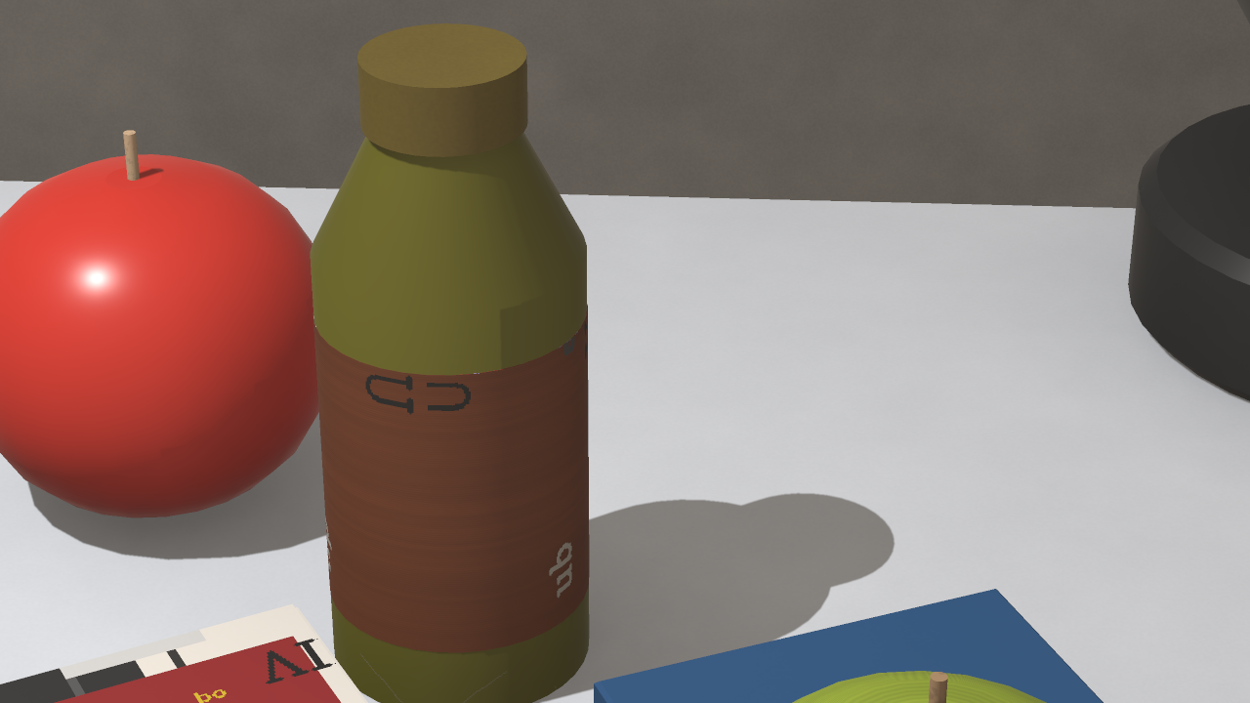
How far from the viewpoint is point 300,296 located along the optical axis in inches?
21.89

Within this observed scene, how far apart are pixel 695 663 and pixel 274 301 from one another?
0.401ft

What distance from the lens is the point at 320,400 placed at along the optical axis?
1.652 ft

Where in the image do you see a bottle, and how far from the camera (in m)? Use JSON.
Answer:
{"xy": [452, 384], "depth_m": 0.481}

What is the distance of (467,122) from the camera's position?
470 mm

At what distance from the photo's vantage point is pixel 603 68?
83.4 cm

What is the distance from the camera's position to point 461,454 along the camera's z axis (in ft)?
1.603

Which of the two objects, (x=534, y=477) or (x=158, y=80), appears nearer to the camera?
(x=534, y=477)

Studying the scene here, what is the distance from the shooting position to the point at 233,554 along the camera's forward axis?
0.567m

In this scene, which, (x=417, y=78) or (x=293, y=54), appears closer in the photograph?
(x=417, y=78)

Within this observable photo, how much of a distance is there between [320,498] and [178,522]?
0.031 metres

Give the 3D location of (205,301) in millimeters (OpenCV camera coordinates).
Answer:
(-84, -10, 539)

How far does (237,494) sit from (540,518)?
0.095 metres

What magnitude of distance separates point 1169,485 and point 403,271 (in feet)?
0.658

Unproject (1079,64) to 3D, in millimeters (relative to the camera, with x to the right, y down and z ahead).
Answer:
(139, -87, 825)

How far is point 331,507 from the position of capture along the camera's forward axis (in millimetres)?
511

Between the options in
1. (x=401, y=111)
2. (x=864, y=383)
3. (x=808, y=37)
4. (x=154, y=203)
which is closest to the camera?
(x=401, y=111)

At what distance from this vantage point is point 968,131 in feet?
2.749
